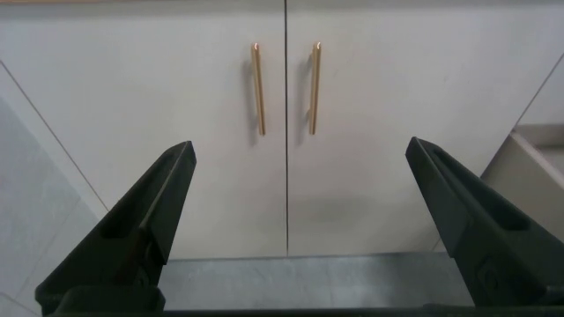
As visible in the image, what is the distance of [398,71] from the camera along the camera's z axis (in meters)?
0.369

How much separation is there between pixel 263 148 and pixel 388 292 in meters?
0.558

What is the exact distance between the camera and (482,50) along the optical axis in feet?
1.155

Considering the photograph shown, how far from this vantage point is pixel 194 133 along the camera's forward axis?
1.426 feet

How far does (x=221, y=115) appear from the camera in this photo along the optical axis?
41.3cm

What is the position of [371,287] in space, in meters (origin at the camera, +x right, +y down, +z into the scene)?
(0.237, 0.330, 0.756)

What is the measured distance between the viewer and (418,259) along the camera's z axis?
2.642 ft

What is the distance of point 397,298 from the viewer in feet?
2.425

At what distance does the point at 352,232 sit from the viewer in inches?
24.94

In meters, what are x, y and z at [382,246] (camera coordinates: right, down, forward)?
(0.240, 0.201, 0.680)

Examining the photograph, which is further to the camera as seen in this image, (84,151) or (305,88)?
(84,151)

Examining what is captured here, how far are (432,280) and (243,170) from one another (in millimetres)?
623

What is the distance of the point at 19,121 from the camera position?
0.426m

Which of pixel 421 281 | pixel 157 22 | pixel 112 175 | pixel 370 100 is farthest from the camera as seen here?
pixel 421 281

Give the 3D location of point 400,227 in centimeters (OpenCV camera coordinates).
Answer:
(25.9, 14.2, 62.5)

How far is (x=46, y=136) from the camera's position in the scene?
1.462 feet

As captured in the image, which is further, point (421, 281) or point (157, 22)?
point (421, 281)

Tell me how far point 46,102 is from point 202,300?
56.7 cm

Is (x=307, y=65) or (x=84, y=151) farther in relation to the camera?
(x=84, y=151)

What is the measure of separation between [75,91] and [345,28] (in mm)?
363

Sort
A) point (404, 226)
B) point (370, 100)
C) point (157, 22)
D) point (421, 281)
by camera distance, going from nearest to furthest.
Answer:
point (157, 22) < point (370, 100) < point (404, 226) < point (421, 281)

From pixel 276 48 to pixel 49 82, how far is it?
306 millimetres

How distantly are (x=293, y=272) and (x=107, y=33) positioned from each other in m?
0.674
